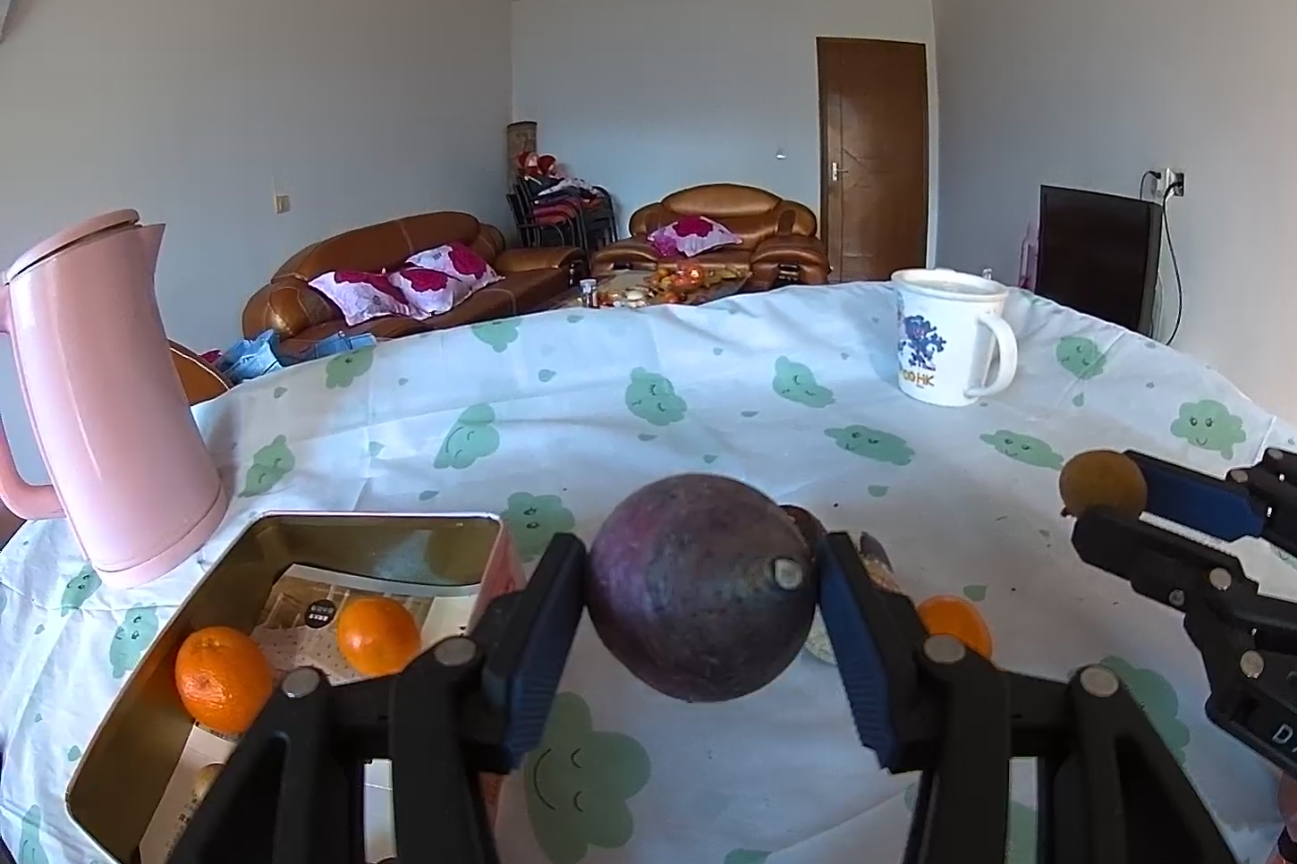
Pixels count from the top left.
Hooking the gold tin at (376, 537) and towing it leftward across the picture would take it which way, toward the centre or away from the centre?
A) away from the centre
B) toward the centre
Answer:
A)
Which half of a non-mirrored copy of this photo contains the part of the gold tin at (376, 537), left or right?
A) right
B) left
Answer:
B)
